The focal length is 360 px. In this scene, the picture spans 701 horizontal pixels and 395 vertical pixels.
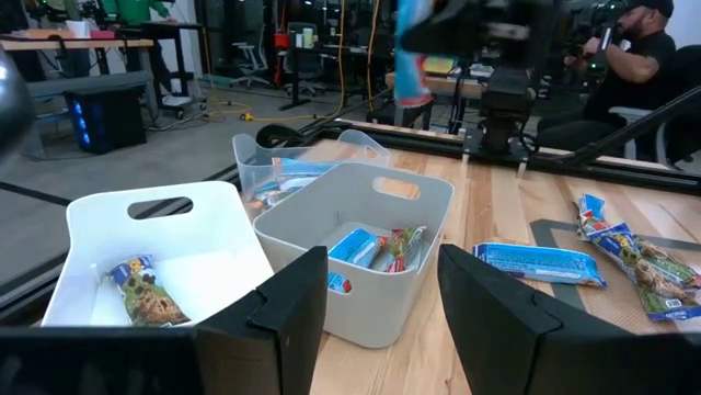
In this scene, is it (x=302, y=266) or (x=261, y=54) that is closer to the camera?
(x=302, y=266)

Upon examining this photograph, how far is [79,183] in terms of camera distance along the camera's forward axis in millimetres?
2364

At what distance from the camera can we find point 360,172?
0.434 meters

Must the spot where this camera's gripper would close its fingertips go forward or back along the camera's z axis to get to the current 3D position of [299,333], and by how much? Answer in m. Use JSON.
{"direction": "back", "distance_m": 0.038}

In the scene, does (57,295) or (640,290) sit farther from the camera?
(640,290)

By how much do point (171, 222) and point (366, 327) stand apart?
221 millimetres

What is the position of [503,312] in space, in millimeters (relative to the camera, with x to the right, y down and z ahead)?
(29, 22, 69)

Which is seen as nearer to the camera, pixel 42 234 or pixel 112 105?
pixel 42 234

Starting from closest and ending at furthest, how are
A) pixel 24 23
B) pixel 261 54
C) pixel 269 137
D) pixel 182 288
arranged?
pixel 182 288 < pixel 269 137 < pixel 24 23 < pixel 261 54

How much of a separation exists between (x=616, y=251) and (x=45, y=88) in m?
3.457

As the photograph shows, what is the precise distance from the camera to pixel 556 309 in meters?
0.066

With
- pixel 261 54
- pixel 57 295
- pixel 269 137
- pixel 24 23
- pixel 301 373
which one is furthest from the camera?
pixel 261 54

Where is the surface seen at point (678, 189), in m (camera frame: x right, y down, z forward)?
(0.578, -0.020, 0.623)

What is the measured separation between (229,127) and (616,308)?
384.8 cm

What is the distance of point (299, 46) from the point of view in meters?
3.901

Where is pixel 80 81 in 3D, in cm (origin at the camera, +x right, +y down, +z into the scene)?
(-211.4, -91.9, 271.6)

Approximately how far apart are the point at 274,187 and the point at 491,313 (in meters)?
0.429

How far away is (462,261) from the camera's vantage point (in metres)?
0.091

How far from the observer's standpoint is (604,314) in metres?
0.335

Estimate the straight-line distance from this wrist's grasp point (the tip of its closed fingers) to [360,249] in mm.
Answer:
260

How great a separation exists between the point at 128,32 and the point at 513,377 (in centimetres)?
410.0

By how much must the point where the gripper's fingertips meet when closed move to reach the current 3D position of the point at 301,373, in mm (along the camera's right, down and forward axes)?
(-21, 18, -34)

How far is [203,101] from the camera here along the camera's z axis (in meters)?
4.298

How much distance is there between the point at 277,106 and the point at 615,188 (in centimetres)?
436.5

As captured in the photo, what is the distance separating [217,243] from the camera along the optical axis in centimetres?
37.7

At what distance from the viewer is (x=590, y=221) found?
1.476ft

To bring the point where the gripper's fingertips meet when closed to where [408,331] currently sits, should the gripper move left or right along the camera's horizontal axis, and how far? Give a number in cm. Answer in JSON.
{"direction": "right", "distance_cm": 3.7}
